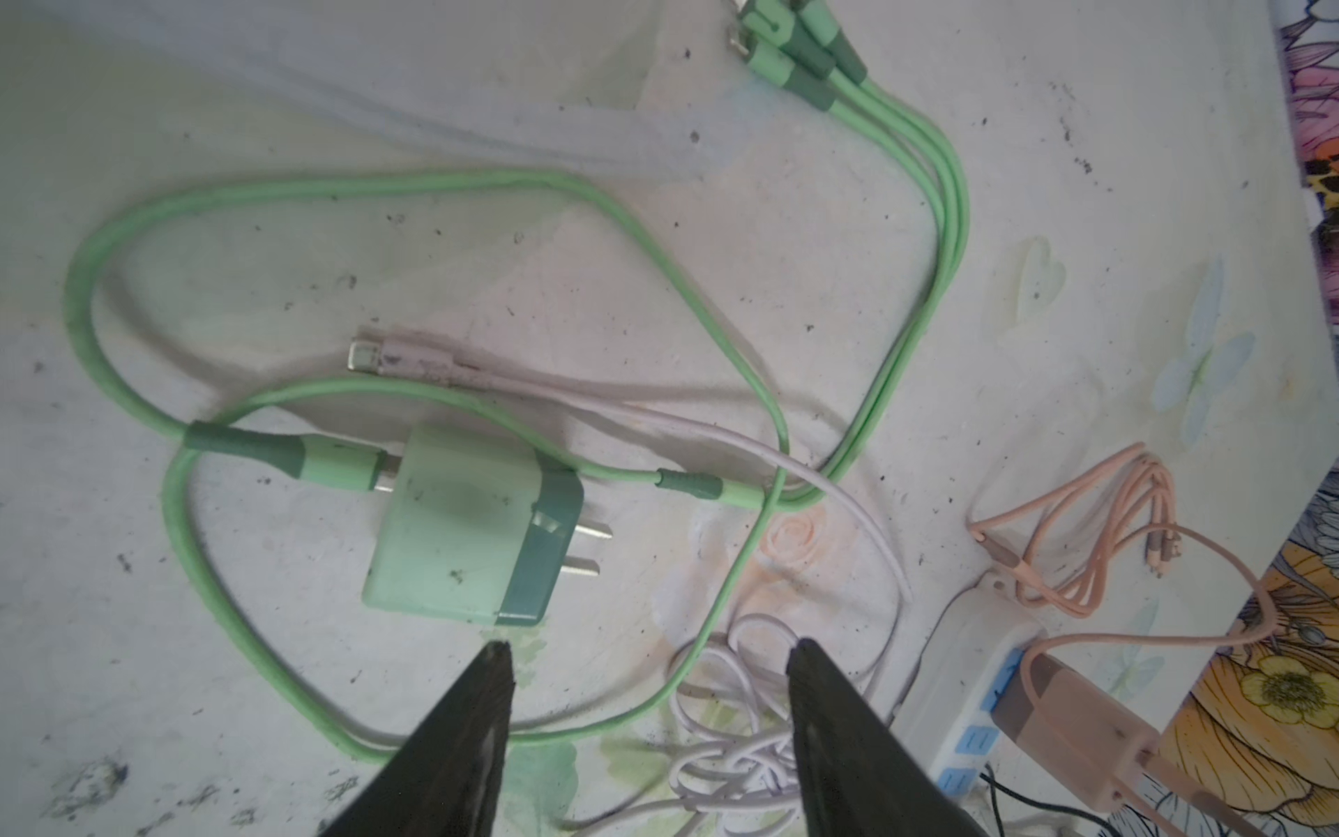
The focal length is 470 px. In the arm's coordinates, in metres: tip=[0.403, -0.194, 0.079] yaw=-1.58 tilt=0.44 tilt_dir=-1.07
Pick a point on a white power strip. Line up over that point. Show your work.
White power strip: pixel (946, 730)
Where the gripper would land: (571, 522)
Offset right in the picture ≈ 0.176 m
Offset up in the picture ≈ -0.132 m
Picture right, in the arm's axes = (cos(yaw), sin(yaw)) = (cos(-1.58), sin(-1.58)) = (-0.009, -1.000)
Picture up, in the arm's axes = (-sin(yaw), cos(yaw)) = (1.000, -0.009)
Move = offset right · picture right + offset up · picture up = 0.176 · (-0.009, -1.000) + (-0.132) · (1.000, -0.009) = (-0.134, -0.175) m
New position = tip + move = (0.403, -0.194) + (-0.134, -0.175) = (0.269, -0.369) m
Length of the move = √((-0.134)² + (-0.175)²) = 0.220 m
Lined up before moving (within 0.02 m)? 0.220 ≥ 0.02, so no
